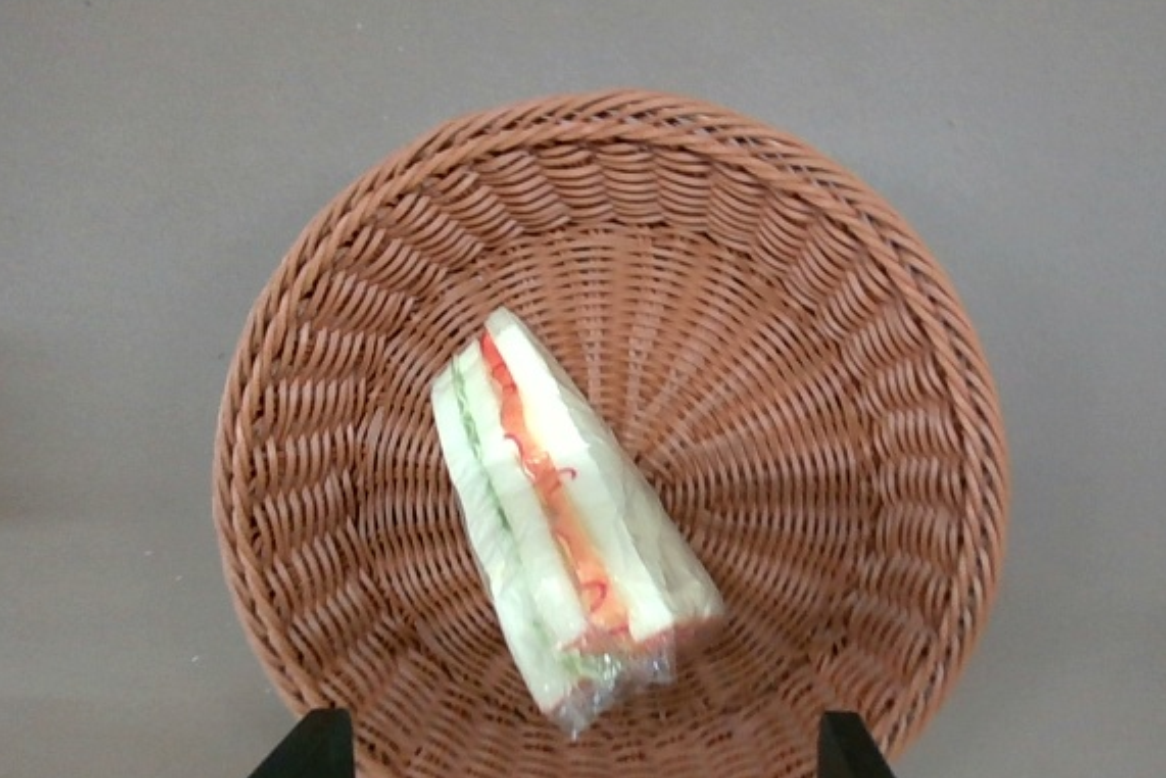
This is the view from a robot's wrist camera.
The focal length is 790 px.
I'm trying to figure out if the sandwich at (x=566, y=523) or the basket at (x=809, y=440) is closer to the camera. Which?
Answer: Between the sandwich at (x=566, y=523) and the basket at (x=809, y=440), the one more in the foreground is the sandwich.
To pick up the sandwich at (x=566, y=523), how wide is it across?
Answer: The sandwich at (x=566, y=523) has a width of 5.9cm.
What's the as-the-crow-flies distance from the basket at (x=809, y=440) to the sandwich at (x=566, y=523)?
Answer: The segment joining the basket at (x=809, y=440) and the sandwich at (x=566, y=523) has a length of 12.6cm.
